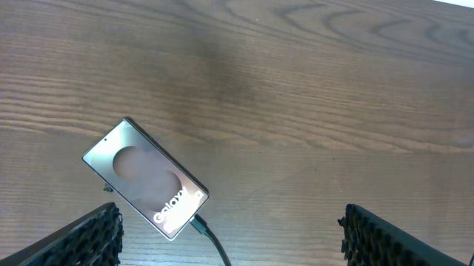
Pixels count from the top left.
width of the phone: 82 mm
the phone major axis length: 164 mm
